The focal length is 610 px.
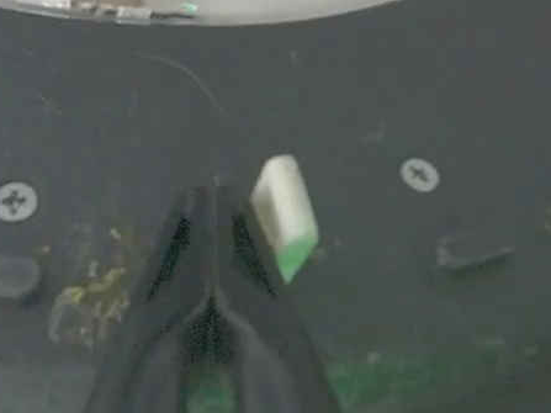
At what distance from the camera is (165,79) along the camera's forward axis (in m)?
0.145

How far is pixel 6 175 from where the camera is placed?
0.124 m

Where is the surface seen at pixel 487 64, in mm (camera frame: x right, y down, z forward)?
(57, -39, 171)

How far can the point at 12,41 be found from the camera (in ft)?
0.463

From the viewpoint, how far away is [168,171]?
0.434ft

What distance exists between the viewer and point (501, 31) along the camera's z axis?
0.581 ft

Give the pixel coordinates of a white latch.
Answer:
(284, 217)

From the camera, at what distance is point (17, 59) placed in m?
0.139

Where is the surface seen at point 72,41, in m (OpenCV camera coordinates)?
(-0.051, -0.042, 0.146)

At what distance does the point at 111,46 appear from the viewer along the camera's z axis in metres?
0.147

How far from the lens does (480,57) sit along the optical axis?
0.562ft
